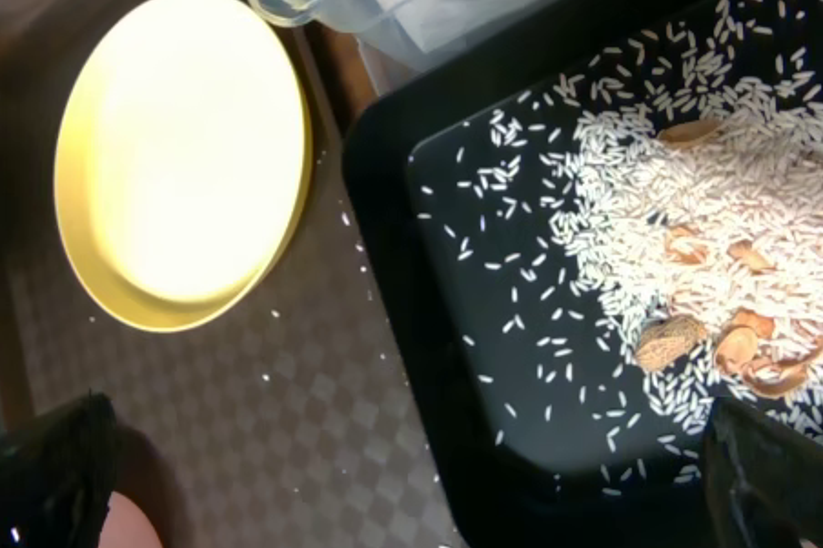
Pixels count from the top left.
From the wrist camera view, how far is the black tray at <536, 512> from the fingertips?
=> 17.2 cm
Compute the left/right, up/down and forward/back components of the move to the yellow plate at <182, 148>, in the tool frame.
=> 12.5 cm left / 2.4 cm down / 24.8 cm forward
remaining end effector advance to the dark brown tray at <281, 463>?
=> 14.8 cm
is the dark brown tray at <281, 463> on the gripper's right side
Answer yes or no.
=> No
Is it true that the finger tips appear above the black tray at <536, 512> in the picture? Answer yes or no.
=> Yes
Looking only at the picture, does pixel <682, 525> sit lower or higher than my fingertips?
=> Lower
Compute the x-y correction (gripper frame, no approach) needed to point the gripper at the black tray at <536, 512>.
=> 5.3 cm right / 13.1 cm down
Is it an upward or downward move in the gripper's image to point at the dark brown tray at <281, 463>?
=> Down
